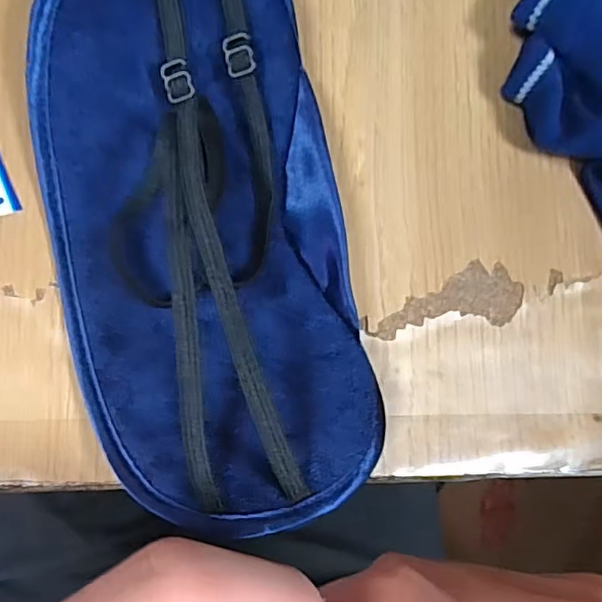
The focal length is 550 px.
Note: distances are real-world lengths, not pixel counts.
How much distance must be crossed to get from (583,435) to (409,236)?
9.6 centimetres

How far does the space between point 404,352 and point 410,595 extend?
90 millimetres

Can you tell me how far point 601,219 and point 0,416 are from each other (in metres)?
0.222

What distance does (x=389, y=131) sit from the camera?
209 mm

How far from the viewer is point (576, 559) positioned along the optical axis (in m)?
0.658

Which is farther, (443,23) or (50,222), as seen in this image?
(443,23)

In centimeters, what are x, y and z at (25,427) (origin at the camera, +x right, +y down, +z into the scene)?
(-8.5, 3.9, 15.9)

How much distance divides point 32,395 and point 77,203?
0.202 feet

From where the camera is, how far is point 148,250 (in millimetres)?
173

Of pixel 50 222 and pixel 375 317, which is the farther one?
pixel 375 317

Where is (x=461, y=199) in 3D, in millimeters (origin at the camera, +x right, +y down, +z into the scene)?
(57, -35, 211)

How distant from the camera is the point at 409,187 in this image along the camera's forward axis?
207 millimetres

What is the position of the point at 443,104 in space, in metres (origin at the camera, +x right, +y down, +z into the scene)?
(0.050, -0.069, 0.216)

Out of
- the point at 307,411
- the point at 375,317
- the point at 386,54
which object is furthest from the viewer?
the point at 386,54

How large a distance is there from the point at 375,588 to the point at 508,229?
0.141m

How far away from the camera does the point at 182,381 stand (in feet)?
0.531

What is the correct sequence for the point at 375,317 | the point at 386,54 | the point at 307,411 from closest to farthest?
the point at 307,411
the point at 375,317
the point at 386,54

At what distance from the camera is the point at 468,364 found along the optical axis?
0.656 feet

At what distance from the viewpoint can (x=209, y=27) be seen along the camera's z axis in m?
0.179

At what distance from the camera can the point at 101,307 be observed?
167mm

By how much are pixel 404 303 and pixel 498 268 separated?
0.126 feet

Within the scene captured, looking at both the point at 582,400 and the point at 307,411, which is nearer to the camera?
the point at 307,411

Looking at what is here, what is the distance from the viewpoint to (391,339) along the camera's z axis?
0.194 meters
